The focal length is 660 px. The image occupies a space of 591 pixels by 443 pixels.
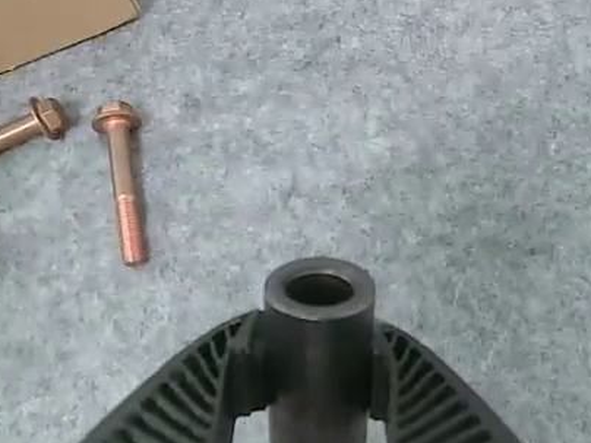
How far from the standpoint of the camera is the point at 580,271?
0.261m

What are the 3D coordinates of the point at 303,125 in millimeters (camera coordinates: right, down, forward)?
(4, -44, 301)

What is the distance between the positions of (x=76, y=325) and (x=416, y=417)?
20.9cm

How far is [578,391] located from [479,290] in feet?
0.175

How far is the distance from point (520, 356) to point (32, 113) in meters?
0.231

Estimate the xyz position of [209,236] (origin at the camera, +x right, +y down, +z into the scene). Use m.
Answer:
(-0.036, 0.006, 0.287)

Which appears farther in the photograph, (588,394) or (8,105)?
(8,105)

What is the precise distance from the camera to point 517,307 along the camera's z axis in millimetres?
259

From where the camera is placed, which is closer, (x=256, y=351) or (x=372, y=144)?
(x=256, y=351)

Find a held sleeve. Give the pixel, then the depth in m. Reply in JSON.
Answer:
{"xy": [319, 424], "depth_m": 0.125}

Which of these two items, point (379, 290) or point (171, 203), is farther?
point (171, 203)

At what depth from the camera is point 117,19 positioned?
12.91 inches

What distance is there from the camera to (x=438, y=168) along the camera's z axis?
285 mm

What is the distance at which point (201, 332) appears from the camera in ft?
0.891

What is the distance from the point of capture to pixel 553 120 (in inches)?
11.30

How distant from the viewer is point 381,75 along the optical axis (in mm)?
306

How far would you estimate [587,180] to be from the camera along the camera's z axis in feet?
0.903

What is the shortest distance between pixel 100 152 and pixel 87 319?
0.253 ft
